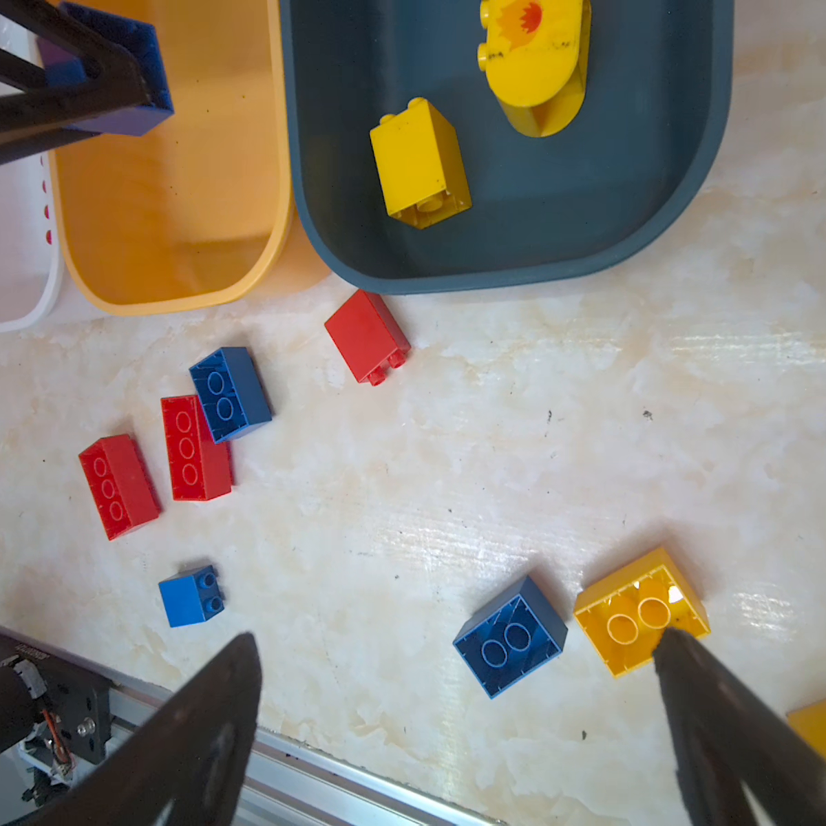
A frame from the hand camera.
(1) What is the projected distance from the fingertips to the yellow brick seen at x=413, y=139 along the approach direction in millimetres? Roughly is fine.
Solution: 173 mm
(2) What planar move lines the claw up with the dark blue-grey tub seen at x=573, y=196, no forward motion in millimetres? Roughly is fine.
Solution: right 56 mm and up 68 mm
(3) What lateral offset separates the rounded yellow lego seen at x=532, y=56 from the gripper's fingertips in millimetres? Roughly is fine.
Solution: right 32 mm
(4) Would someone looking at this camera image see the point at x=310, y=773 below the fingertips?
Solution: yes
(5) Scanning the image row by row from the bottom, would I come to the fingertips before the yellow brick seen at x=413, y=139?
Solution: yes
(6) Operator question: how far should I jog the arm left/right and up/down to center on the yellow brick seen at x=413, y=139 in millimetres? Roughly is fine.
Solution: left 18 mm and up 90 mm
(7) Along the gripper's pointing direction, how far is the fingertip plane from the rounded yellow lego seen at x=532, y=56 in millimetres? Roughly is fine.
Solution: 161 mm
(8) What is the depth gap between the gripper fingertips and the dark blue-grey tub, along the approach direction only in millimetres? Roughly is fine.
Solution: 169 mm
